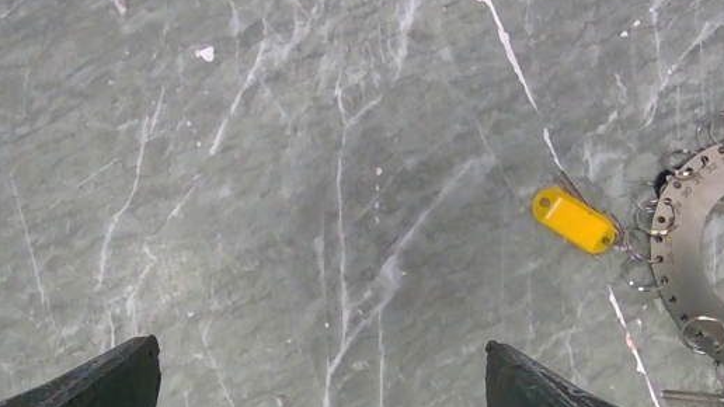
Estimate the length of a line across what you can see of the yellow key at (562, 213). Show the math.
True size ≈ 4.9 cm
Endpoints: (535, 197), (612, 243)
Size in the image = √((612 - 535)² + (243 - 197)²) = 90 px
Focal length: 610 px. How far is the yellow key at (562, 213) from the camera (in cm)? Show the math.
Depth = focal length × true size / size in the image = 610 × 4.9 / 90 = 33.2 cm
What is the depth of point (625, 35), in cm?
36.7
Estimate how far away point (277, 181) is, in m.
0.36
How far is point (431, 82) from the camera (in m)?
0.37
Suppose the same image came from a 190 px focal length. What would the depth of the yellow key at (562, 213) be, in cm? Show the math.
Depth = focal length × true size / size in the image = 190 × 4.9 / 90 = 10.3 cm
